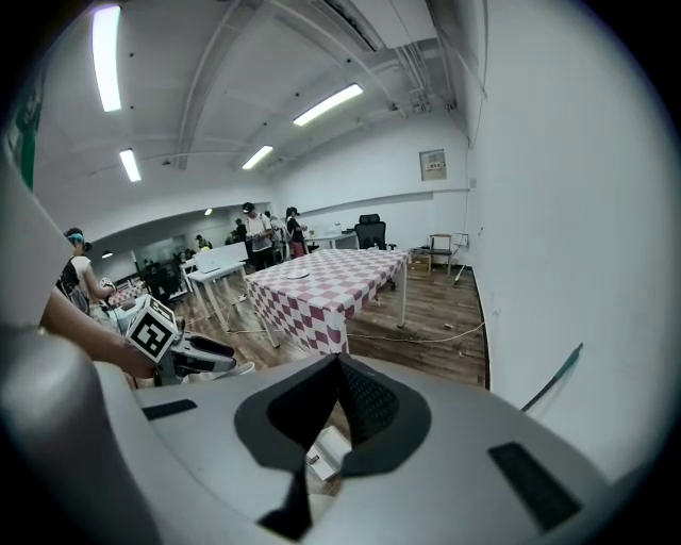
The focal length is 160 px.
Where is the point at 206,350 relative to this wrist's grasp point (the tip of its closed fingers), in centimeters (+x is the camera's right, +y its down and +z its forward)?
(-26.6, 10.2, 14.9)

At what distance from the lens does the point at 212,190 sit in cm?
341.3

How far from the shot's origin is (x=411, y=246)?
3.119 m

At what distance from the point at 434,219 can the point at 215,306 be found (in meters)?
3.668

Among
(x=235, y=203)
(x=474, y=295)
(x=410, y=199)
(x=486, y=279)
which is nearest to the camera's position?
(x=486, y=279)

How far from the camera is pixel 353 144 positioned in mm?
2932

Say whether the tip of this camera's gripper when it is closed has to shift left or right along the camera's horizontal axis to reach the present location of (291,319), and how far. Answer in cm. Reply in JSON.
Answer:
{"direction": "left", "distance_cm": 27.2}

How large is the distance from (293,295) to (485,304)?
1.761m

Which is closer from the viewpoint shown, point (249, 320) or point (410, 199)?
point (249, 320)

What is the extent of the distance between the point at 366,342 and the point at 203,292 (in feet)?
12.711

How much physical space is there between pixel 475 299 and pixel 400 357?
1.333 metres

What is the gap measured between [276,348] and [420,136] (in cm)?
393.3

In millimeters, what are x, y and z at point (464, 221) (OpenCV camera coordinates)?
(2169, -935, 2333)

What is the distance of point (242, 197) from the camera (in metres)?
4.146

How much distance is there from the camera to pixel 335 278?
91.0 centimetres

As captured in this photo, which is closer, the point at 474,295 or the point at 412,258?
the point at 474,295

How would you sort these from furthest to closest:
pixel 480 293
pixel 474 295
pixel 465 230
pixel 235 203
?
1. pixel 235 203
2. pixel 465 230
3. pixel 474 295
4. pixel 480 293

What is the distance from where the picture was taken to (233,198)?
395.1 cm

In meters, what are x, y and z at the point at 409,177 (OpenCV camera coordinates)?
(1.300, -1.860, 2.638)

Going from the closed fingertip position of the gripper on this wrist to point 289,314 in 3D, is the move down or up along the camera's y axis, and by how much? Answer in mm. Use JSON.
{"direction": "down", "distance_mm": 162}

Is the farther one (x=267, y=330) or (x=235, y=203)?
(x=235, y=203)

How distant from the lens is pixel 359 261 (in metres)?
1.185

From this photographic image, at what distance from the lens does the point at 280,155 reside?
340.8cm

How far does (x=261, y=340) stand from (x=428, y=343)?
1654 millimetres

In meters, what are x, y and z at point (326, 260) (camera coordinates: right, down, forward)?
(-0.123, -0.128, 1.361)

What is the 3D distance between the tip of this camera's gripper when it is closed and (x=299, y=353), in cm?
145.4

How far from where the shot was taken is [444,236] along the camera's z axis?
8.047 feet
